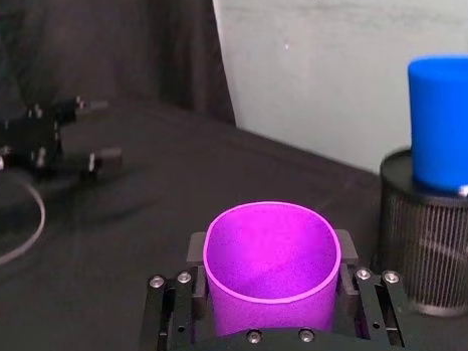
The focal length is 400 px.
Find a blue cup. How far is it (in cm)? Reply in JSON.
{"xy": [457, 92], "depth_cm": 24.1}
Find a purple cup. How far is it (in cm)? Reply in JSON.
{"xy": [272, 252], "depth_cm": 16.9}
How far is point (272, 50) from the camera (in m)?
0.942
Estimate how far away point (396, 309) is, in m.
0.127
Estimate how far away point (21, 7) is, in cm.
73.1
